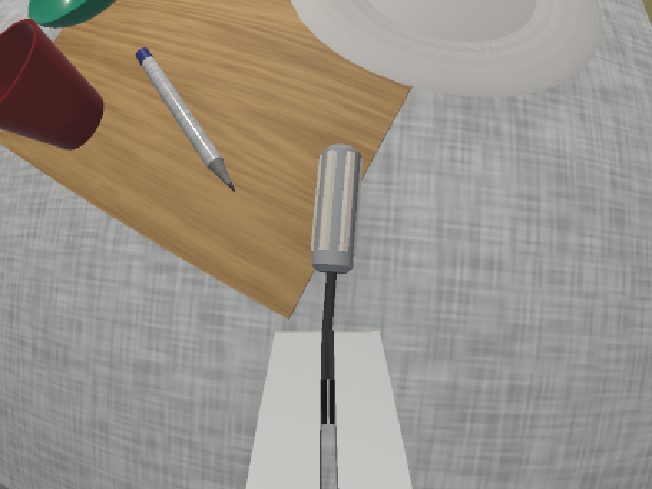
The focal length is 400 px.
> From this vantage point, how far off is the cup at (37, 91), in meters? Round it. Tell me briefly.
Maybe 0.18 metres.
> Along the viewing direction, how far away is the pen at (184, 116), in meters? Round it. Tell me briefly.
It's roughly 0.23 metres from the lens.
> Could you tell me how far apart the cup at (37, 91) and the pen at (184, 116) really are, in meters? Round it. Tell me briefly.
Straight line: 0.10 metres.
